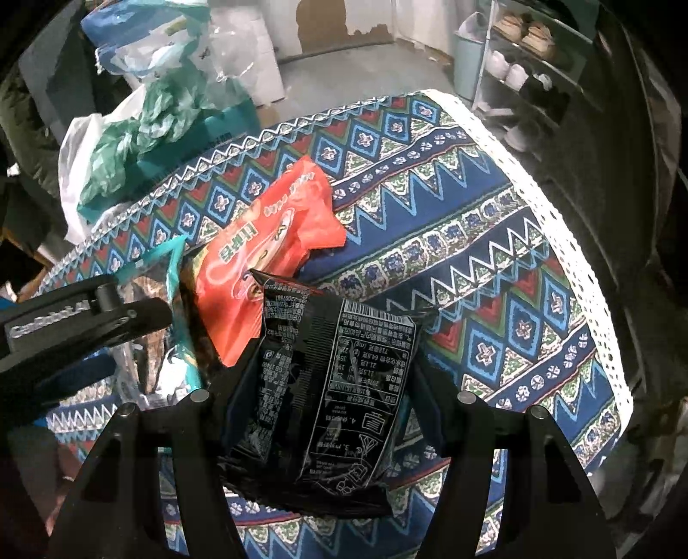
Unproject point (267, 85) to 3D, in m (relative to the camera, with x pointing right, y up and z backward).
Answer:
(-0.266, 0.784, -0.850)

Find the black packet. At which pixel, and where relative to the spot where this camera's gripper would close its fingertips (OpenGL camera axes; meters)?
[327,378], offset (-0.003, 0.000, 0.037)

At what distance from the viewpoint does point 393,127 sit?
0.219 meters

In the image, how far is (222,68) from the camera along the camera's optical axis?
0.228 meters

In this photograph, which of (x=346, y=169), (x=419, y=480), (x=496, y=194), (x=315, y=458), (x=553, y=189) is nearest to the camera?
(x=315, y=458)

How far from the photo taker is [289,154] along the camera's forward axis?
0.228 metres

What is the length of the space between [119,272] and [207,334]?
0.106 m

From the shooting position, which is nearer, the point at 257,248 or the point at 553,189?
the point at 257,248

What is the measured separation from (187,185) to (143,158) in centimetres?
17.3

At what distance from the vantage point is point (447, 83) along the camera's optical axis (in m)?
0.888

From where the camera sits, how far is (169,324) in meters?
0.130

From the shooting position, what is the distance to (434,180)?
7.49 inches

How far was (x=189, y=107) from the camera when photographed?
0.893 ft

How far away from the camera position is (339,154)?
223 mm

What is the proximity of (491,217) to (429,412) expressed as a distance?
0.519 feet

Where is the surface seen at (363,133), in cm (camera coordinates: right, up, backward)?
(2.9, 13.6, -22.3)

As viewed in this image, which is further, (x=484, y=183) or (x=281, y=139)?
(x=281, y=139)

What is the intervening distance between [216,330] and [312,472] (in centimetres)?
12.2
